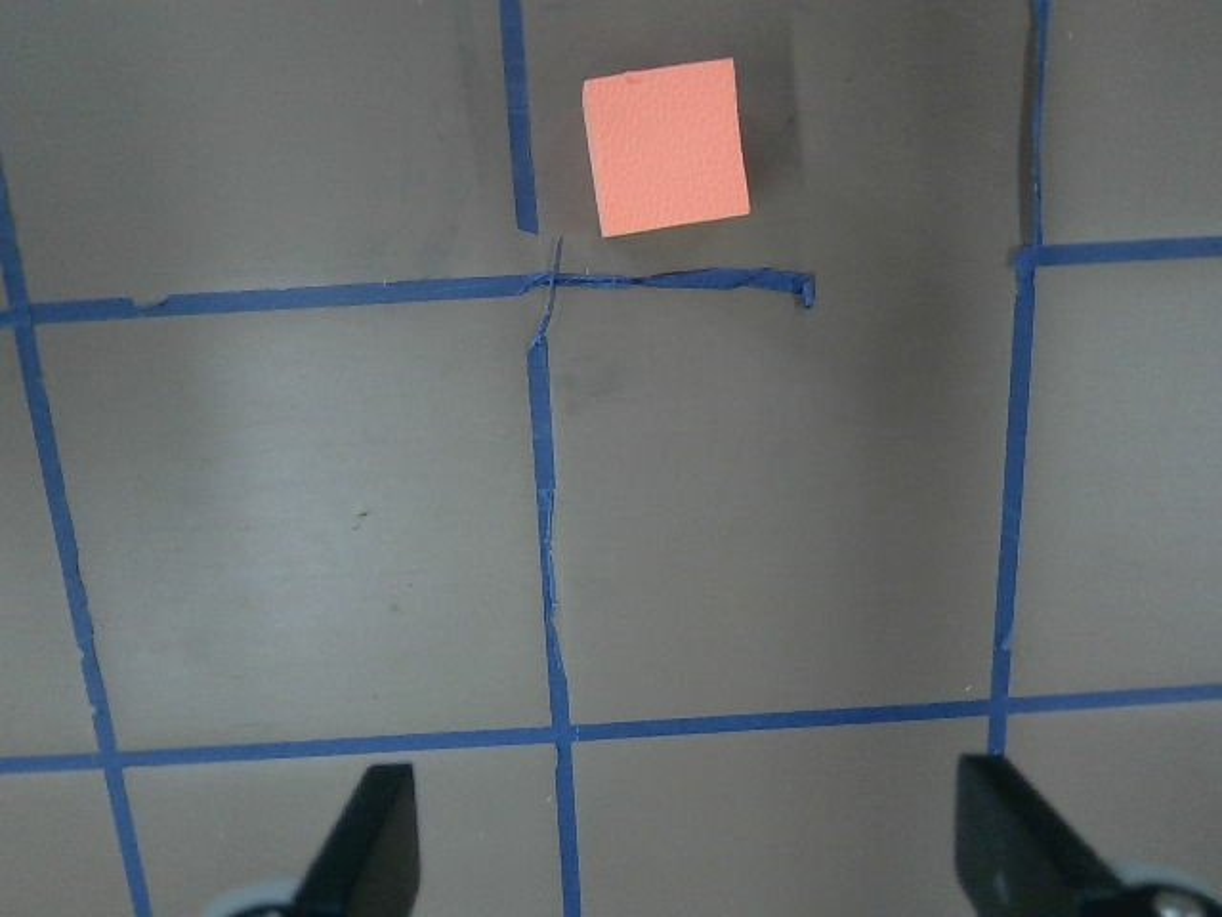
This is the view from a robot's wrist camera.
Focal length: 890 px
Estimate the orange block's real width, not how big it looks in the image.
I'd estimate 0.059 metres.
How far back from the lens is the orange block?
That's 0.349 metres.
